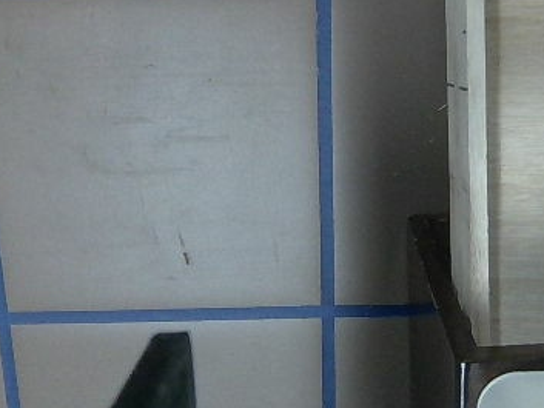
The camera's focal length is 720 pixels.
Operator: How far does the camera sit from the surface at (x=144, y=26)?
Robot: 478 millimeters
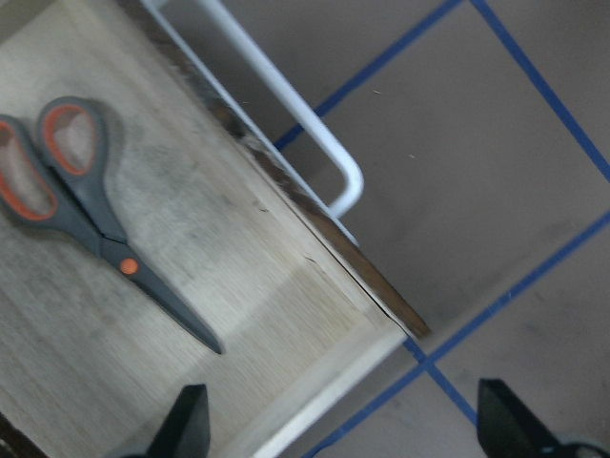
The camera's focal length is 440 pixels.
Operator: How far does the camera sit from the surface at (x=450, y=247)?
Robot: 396 millimeters
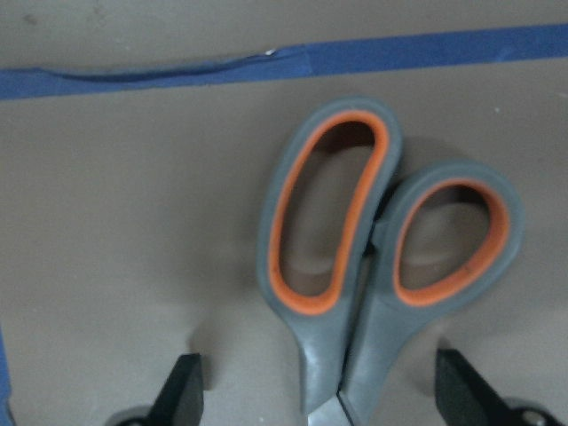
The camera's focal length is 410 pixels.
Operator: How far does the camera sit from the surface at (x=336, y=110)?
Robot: 125 millimeters
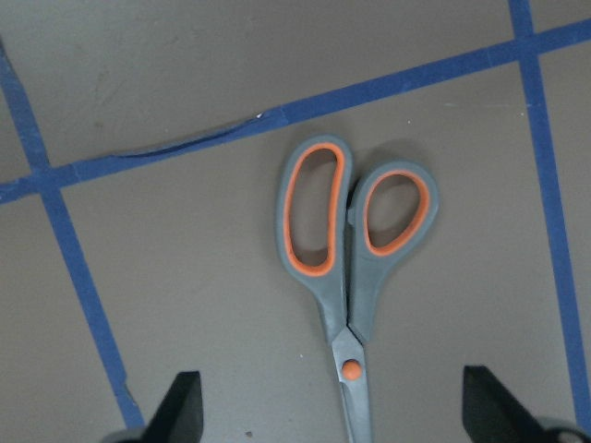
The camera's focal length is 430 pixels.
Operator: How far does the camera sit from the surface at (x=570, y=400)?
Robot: 234 millimeters
